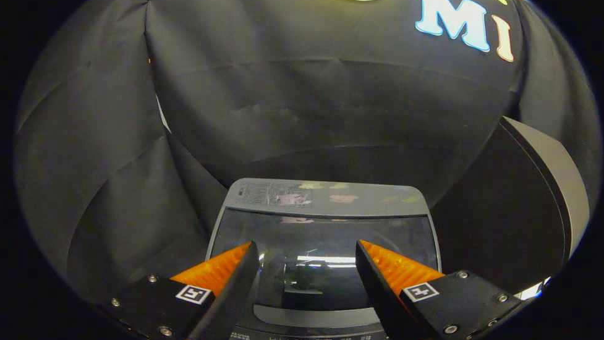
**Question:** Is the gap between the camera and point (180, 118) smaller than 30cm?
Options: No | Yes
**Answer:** No

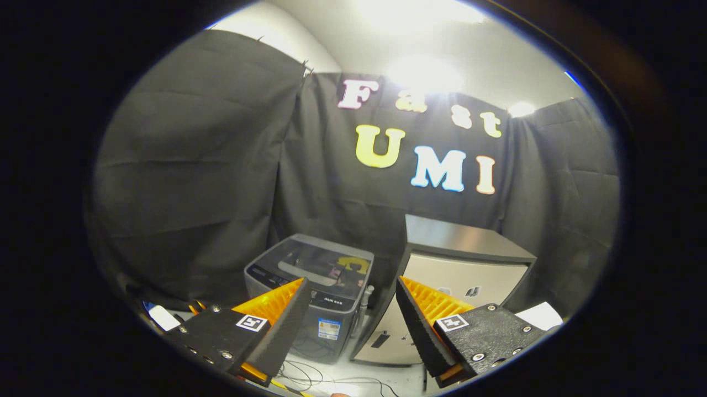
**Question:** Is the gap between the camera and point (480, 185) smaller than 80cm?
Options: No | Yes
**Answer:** Yes

